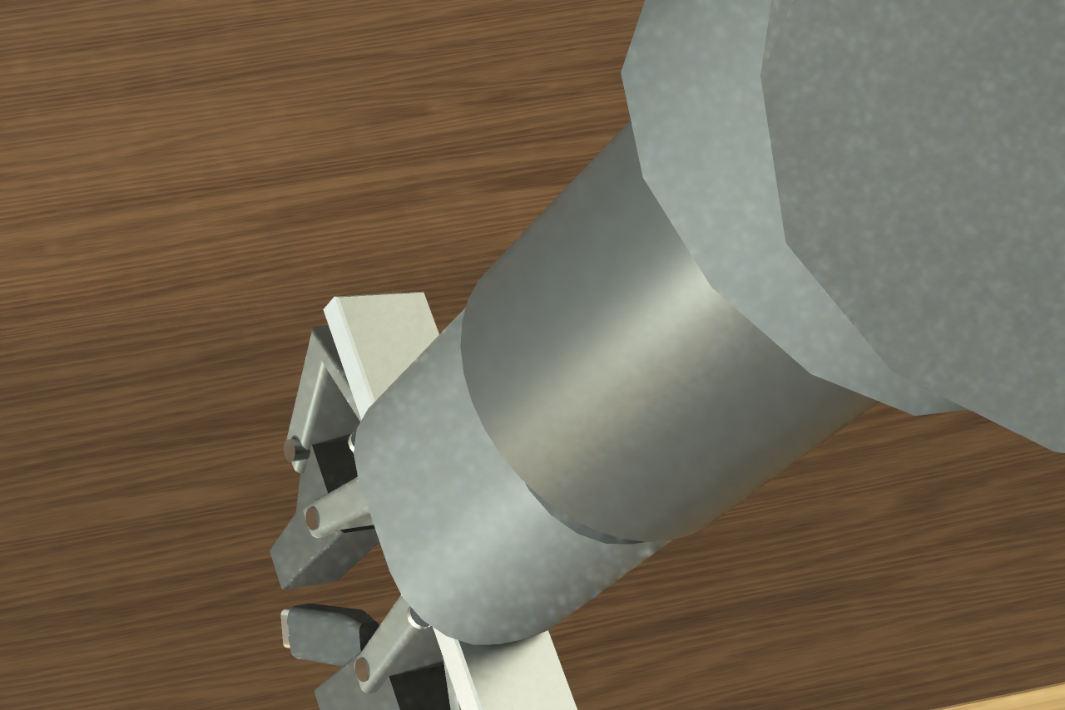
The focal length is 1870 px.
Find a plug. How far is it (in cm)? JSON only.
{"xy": [326, 633], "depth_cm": 37.7}
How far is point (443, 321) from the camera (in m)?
1.860
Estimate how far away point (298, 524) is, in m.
0.377
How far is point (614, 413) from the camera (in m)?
0.270
